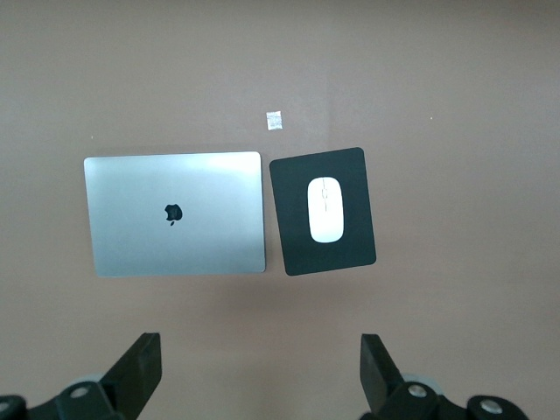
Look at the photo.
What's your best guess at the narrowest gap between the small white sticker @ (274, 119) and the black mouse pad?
4.8 centimetres
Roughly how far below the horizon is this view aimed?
83°
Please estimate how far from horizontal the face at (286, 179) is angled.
0°
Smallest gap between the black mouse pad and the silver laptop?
1.7 centimetres
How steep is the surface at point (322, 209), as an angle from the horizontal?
0°
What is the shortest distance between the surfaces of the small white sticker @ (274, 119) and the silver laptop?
4.5 centimetres
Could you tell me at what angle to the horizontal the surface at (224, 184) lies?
1°
